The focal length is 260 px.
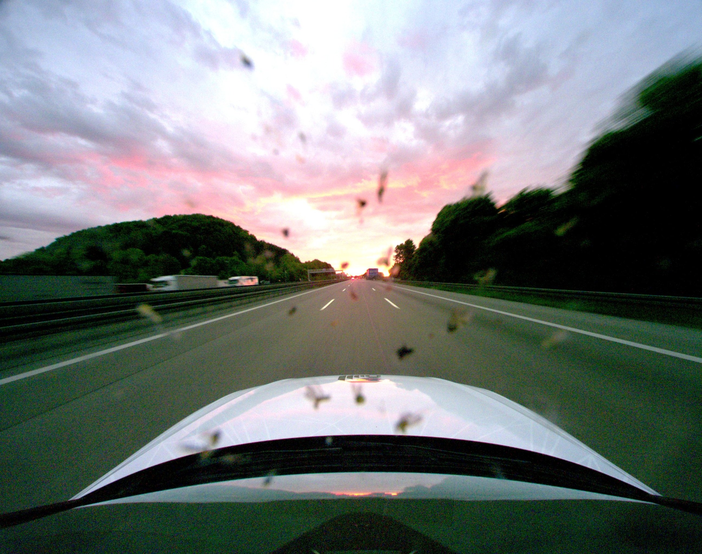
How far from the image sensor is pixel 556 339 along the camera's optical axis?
613cm

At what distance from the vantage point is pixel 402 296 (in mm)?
20895

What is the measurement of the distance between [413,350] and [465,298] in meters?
13.6

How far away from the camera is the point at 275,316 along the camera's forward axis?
1137 centimetres

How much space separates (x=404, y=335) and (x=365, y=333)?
1.09 m

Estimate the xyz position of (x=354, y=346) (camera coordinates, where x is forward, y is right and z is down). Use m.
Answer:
(6.15, -0.03, 1.64)

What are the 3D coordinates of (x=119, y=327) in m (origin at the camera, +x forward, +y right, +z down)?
(9.67, -8.69, 1.88)

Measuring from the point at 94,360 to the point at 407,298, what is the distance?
16380 mm

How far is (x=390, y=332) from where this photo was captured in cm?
746

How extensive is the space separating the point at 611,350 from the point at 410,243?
67.2 m

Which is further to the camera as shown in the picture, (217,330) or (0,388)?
(217,330)

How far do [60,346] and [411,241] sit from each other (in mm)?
69360

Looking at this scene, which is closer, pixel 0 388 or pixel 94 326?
pixel 0 388

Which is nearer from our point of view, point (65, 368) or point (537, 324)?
point (65, 368)

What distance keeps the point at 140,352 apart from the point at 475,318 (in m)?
9.76

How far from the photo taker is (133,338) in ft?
25.2

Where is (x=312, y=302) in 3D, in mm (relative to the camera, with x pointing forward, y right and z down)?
(17634, -2920, 1801)

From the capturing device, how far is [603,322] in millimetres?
7951

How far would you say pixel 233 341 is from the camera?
6847 millimetres

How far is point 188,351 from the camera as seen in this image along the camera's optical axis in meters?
5.96

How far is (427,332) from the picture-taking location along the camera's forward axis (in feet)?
24.1

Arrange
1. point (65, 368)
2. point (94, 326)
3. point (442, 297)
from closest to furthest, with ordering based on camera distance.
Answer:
1. point (65, 368)
2. point (94, 326)
3. point (442, 297)

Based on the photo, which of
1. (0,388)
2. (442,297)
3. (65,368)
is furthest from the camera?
(442,297)
